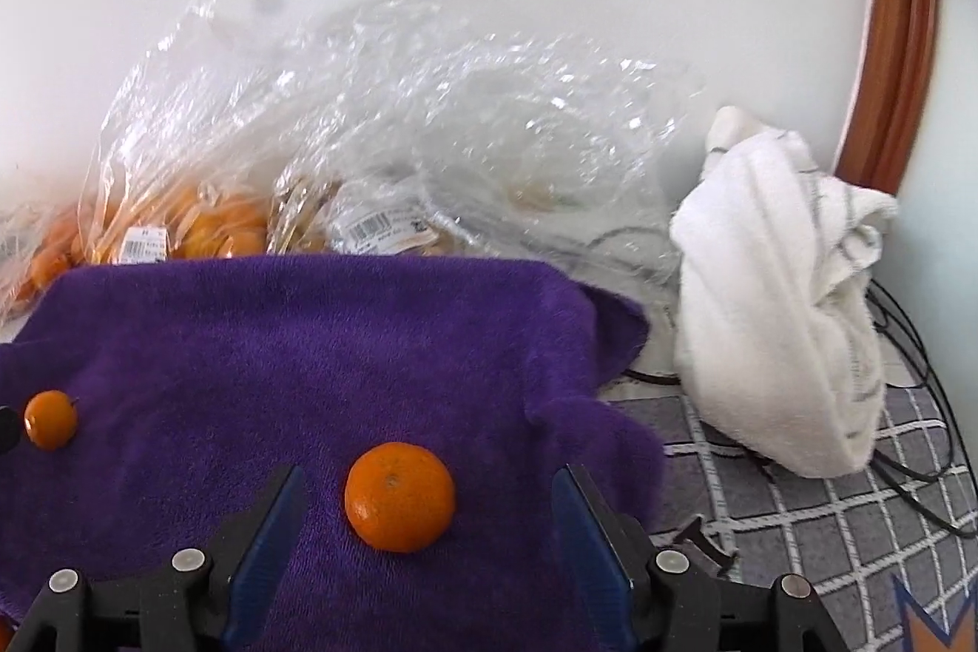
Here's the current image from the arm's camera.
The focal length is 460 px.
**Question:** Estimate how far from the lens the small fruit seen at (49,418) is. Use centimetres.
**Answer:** Approx. 17.6 centimetres

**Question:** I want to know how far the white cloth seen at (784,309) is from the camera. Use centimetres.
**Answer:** Approx. 14.9 centimetres

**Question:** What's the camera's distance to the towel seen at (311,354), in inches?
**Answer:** Approx. 8.9 inches

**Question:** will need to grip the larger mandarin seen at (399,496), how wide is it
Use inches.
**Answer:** Approx. 1.5 inches

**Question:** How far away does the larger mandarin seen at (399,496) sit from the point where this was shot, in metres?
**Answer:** Approx. 0.148 metres

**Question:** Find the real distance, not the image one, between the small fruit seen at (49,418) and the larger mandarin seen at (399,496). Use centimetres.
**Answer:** Approx. 19.2 centimetres

